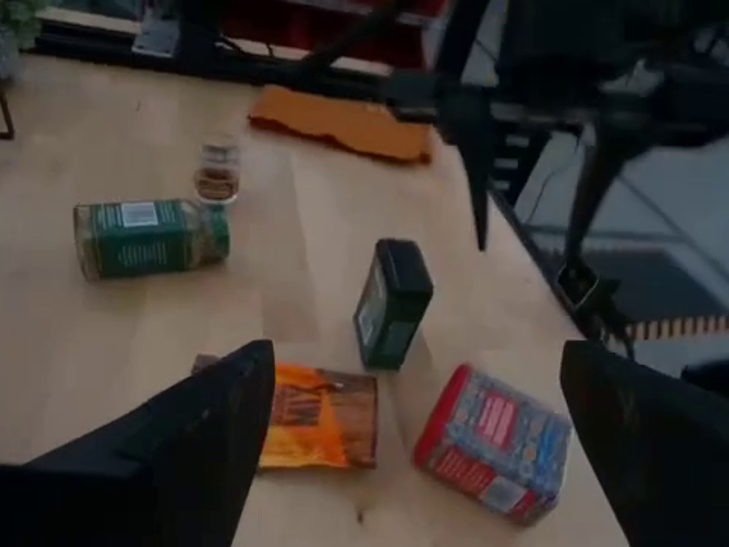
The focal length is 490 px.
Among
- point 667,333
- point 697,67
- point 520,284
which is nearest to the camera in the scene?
point 697,67

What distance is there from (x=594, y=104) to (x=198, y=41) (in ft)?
1.984

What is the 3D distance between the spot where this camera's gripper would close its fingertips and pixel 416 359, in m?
0.279

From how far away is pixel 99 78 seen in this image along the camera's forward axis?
0.606 metres

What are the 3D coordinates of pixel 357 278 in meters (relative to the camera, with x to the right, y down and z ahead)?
(-0.006, 0.005, 0.438)

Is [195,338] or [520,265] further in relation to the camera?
[520,265]

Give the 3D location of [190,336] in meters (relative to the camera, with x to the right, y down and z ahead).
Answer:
(-0.123, 0.045, 0.350)

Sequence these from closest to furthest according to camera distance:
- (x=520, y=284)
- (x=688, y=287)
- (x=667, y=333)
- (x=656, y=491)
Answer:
(x=656, y=491) < (x=520, y=284) < (x=667, y=333) < (x=688, y=287)

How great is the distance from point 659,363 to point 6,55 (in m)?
1.846

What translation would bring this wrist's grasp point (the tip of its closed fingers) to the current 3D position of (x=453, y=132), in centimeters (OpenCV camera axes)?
(3.7, -9.9, 16.5)

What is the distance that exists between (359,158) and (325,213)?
0.134m

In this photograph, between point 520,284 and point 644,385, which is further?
point 520,284

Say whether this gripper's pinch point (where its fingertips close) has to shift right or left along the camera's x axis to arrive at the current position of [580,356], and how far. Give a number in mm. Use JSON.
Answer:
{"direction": "right", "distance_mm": 31}

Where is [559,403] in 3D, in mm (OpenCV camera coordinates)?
(153, 102, 381)

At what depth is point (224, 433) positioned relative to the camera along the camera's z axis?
8.0cm

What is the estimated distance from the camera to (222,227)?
39.0cm

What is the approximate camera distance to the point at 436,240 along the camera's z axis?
1.678 ft

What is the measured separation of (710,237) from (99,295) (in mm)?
2871

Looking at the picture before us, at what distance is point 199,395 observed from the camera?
7.8cm

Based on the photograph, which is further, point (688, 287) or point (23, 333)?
point (688, 287)

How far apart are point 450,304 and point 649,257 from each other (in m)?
2.098

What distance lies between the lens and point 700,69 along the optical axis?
0.790ft

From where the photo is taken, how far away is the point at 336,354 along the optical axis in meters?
0.367

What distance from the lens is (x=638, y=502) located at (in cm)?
8.0

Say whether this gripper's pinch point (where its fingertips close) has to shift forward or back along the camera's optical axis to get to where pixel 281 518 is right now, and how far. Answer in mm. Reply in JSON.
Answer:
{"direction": "forward", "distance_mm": 162}

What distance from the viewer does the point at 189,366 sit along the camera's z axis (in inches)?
13.03

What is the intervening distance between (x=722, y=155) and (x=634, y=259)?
2068 mm
